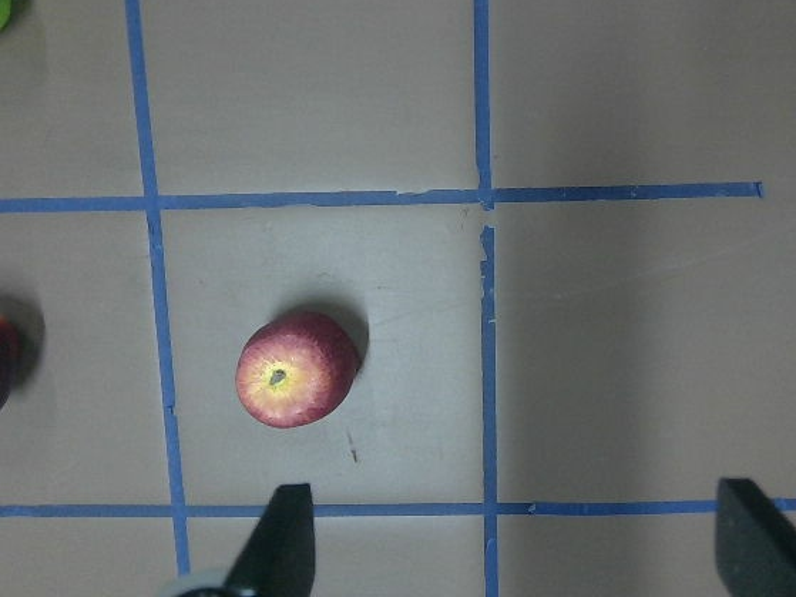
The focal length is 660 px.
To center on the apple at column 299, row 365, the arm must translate left.
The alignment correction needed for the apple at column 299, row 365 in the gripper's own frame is 118 mm left and 42 mm down.
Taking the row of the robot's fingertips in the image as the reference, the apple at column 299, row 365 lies above it.
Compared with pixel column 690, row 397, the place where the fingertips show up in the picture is lower.
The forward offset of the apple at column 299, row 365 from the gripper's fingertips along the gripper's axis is 262 mm.
